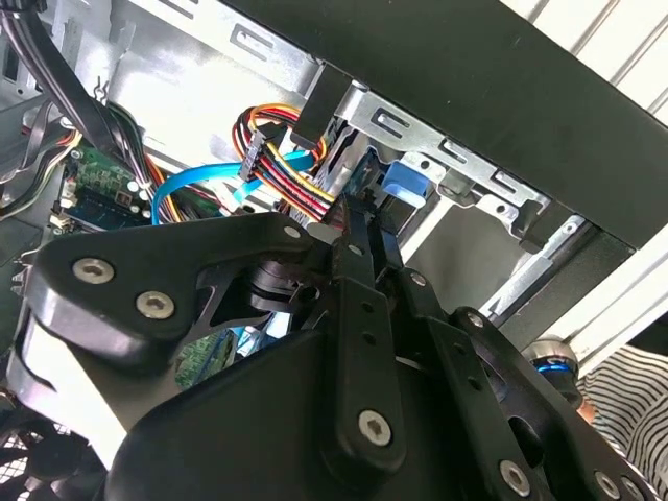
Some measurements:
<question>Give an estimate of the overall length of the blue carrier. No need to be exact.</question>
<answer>0.02 m.</answer>
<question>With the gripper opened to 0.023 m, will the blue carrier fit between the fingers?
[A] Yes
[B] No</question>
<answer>[A] Yes</answer>
